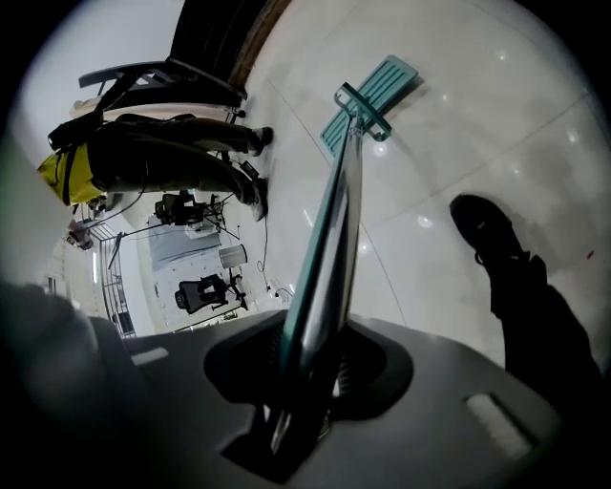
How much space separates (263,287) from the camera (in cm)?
127.8

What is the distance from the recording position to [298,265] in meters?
0.750

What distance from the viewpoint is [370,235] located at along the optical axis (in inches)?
16.31

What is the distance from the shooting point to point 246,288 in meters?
1.863

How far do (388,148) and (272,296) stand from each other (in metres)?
1.174

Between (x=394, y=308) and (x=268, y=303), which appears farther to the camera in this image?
(x=268, y=303)

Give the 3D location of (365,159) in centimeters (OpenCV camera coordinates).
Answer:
(17.0, -24.0, 37.2)

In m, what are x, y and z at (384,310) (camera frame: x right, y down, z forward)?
(0.260, 0.231, 0.425)

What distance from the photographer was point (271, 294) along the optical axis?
112.0 cm

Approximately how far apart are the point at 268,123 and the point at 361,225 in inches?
30.99

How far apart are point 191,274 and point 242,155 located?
280.4 cm

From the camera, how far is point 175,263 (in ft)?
7.996

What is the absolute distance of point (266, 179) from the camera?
81.5 centimetres

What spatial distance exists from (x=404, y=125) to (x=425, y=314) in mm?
519

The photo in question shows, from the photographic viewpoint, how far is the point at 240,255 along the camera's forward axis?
1.455m

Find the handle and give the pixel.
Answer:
[329,239]

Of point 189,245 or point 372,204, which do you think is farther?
point 189,245

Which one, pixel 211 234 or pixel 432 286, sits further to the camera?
pixel 211 234
